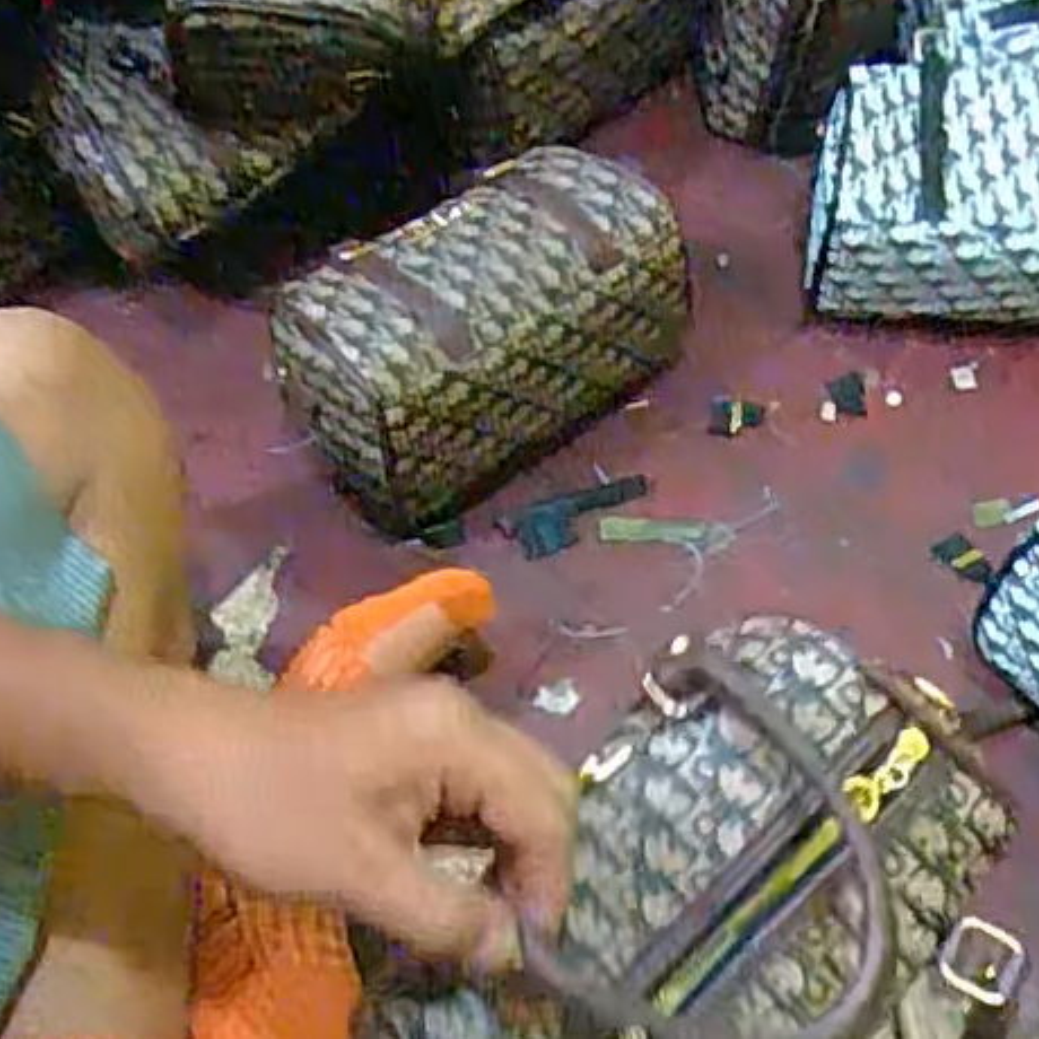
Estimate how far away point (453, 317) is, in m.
0.700
